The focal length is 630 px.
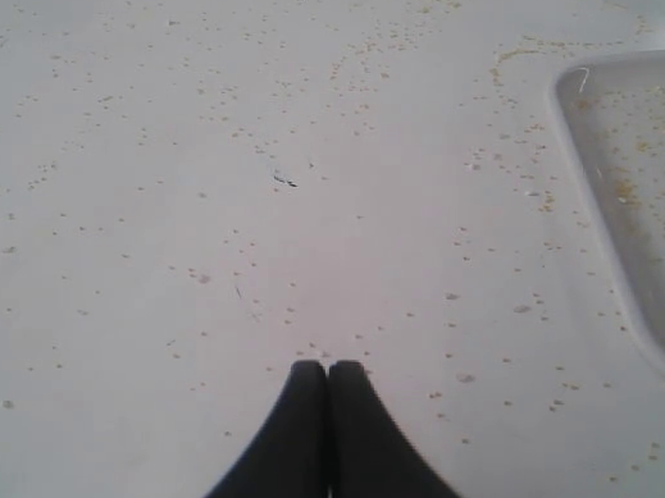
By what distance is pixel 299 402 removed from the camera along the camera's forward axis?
0.098 m

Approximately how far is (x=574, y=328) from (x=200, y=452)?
0.493 ft

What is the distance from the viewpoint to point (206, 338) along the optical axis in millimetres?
263

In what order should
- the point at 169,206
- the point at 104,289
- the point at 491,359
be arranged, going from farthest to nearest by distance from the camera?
the point at 169,206 > the point at 104,289 > the point at 491,359

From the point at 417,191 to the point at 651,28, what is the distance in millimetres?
184

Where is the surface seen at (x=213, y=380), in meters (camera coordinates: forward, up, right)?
(0.251, -0.052, -0.047)

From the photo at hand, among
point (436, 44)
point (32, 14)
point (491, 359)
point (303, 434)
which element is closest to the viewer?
point (303, 434)

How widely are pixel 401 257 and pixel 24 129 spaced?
240 millimetres

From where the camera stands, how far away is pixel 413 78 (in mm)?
361

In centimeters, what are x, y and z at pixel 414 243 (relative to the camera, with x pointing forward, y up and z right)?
(28.5, 0.2, 3.7)

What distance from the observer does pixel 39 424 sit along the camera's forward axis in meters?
0.246

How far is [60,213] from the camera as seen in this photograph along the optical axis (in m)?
0.320

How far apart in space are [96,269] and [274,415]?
0.223 metres

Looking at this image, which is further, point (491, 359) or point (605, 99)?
point (605, 99)

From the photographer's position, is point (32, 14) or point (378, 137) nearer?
point (378, 137)

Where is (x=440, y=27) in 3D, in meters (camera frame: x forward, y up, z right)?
(0.391, 0.137, 0.066)

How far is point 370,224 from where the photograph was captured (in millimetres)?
294

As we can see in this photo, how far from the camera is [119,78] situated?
0.392 meters

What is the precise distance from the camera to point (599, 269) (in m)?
0.266

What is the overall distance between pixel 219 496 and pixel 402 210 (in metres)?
0.234

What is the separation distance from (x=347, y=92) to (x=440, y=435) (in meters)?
0.206

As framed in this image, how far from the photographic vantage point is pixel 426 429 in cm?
23.0

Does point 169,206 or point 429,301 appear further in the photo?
point 169,206
